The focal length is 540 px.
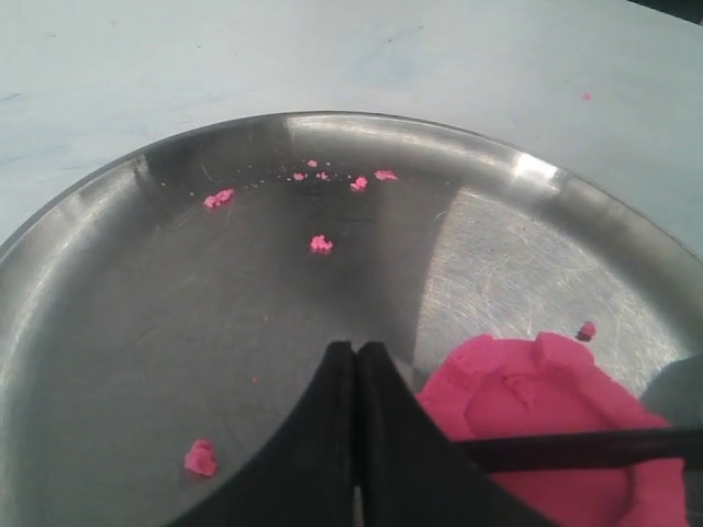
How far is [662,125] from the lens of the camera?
13.18 inches

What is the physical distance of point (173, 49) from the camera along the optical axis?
1.011ft

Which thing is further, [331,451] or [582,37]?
[582,37]

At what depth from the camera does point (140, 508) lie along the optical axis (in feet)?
0.439

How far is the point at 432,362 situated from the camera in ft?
0.581

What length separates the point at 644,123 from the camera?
0.334 m

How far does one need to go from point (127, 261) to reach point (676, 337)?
197 mm

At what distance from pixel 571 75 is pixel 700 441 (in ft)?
0.984

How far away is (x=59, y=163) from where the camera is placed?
22.2cm

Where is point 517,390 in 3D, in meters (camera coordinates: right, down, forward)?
(0.043, 0.039, 0.140)

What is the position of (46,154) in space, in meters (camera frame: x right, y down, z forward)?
(-0.125, -0.035, 0.225)

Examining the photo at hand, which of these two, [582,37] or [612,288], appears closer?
[612,288]

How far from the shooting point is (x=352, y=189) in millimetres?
237

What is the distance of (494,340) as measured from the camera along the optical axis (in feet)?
0.480

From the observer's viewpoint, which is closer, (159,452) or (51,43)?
(159,452)

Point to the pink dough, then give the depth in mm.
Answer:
(537, 413), 136 mm

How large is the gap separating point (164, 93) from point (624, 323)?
0.232 meters

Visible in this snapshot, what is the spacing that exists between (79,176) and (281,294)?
0.326 ft
